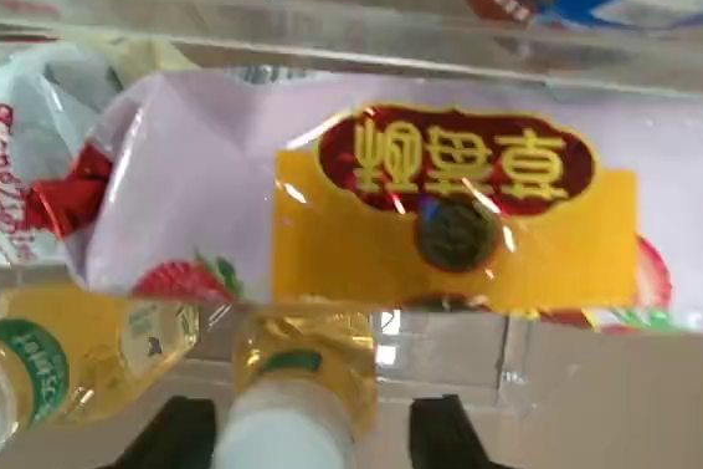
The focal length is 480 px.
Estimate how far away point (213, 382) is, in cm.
29.4
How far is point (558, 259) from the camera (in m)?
0.11
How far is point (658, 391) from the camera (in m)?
0.29
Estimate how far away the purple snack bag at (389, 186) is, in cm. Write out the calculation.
Actual size ≈ 5.3 cm
Endpoints: (381, 306), (397, 78)
Apparent size = √((397 − 381)² + (306 − 78)²) = 229 px
Depth = focal length × actual size ÷ apparent size = 480 × 5.3 ÷ 229 = 11.1 cm
